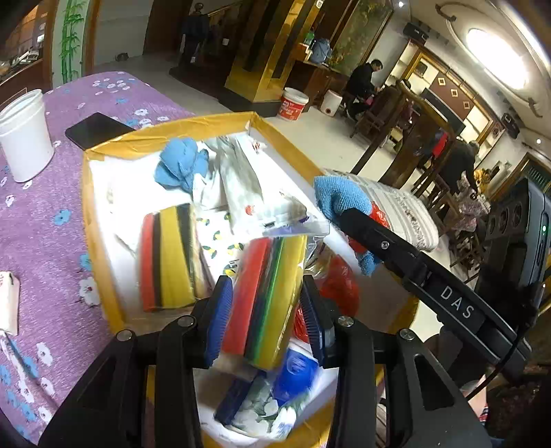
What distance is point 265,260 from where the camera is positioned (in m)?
0.120

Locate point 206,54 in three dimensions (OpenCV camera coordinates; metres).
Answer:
(-0.853, -2.502, 2.257)

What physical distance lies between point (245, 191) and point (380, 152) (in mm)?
3390

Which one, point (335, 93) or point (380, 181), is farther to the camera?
point (335, 93)

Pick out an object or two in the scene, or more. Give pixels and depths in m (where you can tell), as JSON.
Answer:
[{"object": "wrapped sponge pack", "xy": [265, 299]}, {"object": "loose sponges", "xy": [169, 258], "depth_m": 0.130}, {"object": "bench", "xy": [45, 220]}, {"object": "yellow-rimmed box", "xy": [103, 248], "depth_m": 0.142}]

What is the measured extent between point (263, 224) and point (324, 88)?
348.7cm

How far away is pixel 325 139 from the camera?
2.292 meters

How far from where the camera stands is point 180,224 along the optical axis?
0.146 meters

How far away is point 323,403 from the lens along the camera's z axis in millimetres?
118

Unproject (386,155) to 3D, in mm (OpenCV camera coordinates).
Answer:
(1953, -1132, 2872)

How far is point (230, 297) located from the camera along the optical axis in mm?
109

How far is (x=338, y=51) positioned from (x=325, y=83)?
0.659 meters

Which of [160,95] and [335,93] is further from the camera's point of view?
[335,93]

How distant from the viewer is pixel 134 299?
13.8 cm

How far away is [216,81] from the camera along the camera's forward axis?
2157 mm

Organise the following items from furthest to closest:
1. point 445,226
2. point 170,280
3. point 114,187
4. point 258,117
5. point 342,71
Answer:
point 342,71
point 445,226
point 258,117
point 114,187
point 170,280

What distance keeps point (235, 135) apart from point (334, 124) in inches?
123.62

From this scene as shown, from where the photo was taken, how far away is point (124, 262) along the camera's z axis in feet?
0.497
